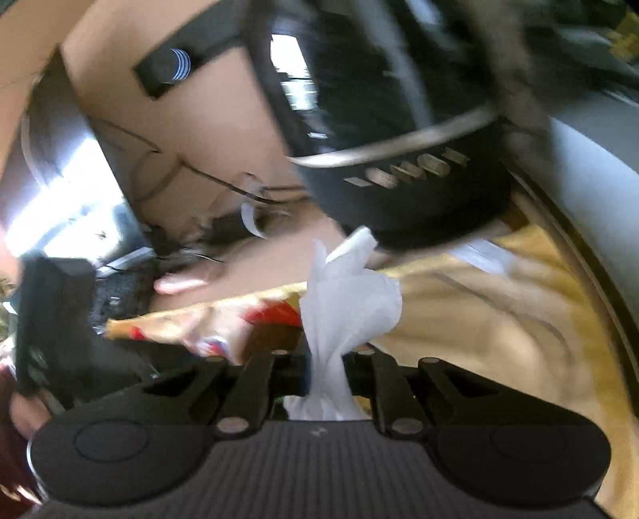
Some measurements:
Operator: Compute the depth of the surface at (392, 140) in camera coordinates. Measure in inches. Round it.
Robot: 7 inches
Operator: The surface at (271, 188) is how far from the camera in inches? Round it.
Robot: 16 inches
Operator: The surface at (137, 281) is how far from the camera in inches? Round it.
Robot: 19 inches
Operator: Compute the depth of the surface at (482, 58) in camera coordinates. Measure in inches. Round it.
Robot: 6 inches
Operator: Is the surface at (534, 348) nearer the camera than the surface at (501, 74) is? (yes/no)
Robot: yes
Operator: Can you measure the surface at (392, 140) to the surface at (534, 348) in inches? Round it.
Robot: 7 inches
